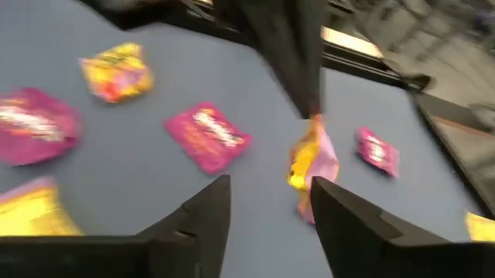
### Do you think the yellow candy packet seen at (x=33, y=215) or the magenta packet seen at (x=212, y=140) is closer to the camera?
the yellow candy packet

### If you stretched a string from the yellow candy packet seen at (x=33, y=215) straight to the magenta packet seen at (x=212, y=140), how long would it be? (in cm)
16.8 cm

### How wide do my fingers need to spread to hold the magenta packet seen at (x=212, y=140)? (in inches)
3.3 in

